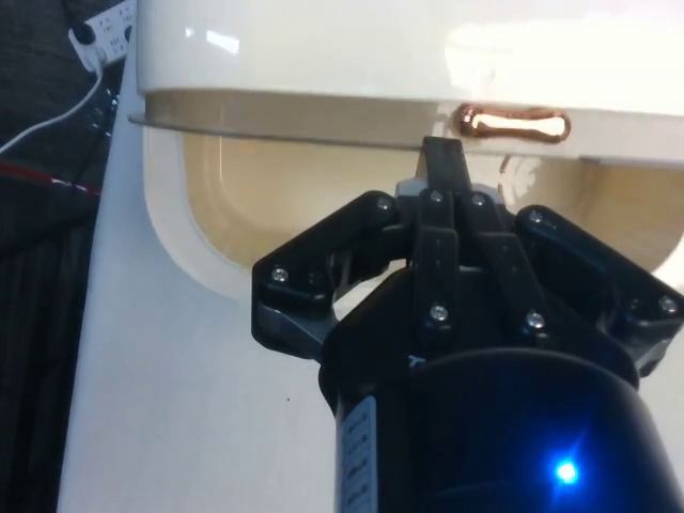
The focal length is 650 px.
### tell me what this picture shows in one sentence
a black robot gripper is reaching toward a cream-coloured container with a shiny metallic handle on its lid, on a white surface.

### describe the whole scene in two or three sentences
a black gripper with a glowing blue light points at a glossy cream container whose lid is raised, showing the inside. the container sits on a white surface. off to the left there's a dark floor with some cables lying on it.

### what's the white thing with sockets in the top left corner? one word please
powerstrip

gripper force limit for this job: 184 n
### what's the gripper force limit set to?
the gripper force limit is 184 n.

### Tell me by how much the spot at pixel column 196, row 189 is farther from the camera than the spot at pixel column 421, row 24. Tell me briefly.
The spot at pixel column 196, row 189 is farther by 18.2 centimetres.

